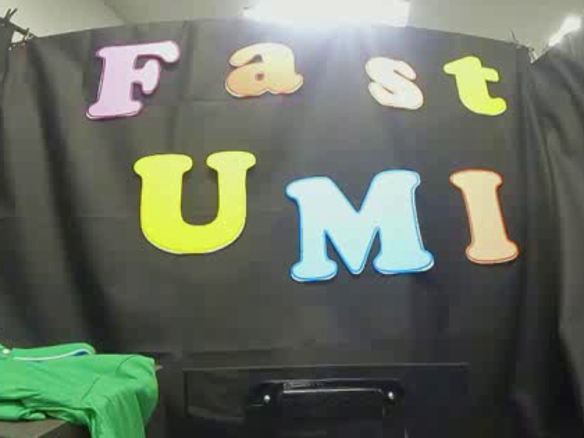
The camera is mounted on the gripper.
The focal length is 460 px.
Which of the green polo shirt near (7, 384) and point (381, 141) is the camera farther from?
=> point (381, 141)
What's the z-distance of point (479, 205) from the camera? Report lengths in centimeters. Round it. Number only.
=> 116
Is point (182, 363) less than 60 centimetres away from where the picture was taken? Return a boolean.
=> False
Check if point (517, 352) is closer to camera than point (73, 74). Return a boolean.
=> True
Give me the range from the camera to point (495, 191). Report lengths in centimeters. Round it. Number only.
=> 118
camera to point (220, 181) distance pls
Report lengths in centimeters. Round it. Number only.
=> 120
